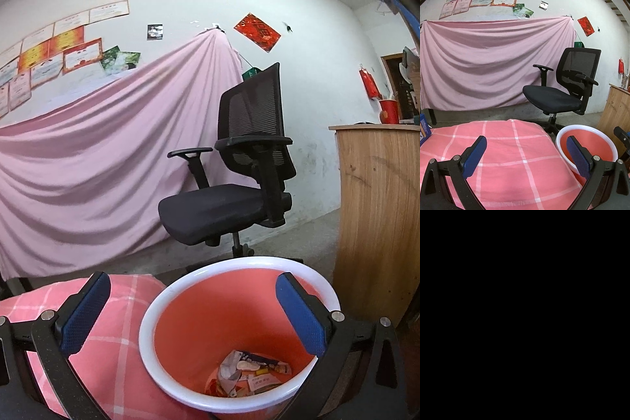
From where the picture was taken, the spot at (239, 250) is about eighty-six centimetres away.
Looking through the camera, the spot at (190, 158) is about ninety-six centimetres away.
Of the spot at (293, 226) and the spot at (45, 198), nearest the camera position is the spot at (45, 198).
The camera sees the spot at (31, 182) at a depth of seventy-eight centimetres.
Depth-wise, of the spot at (115, 249) and the spot at (182, 272), the nearer is the spot at (115, 249).
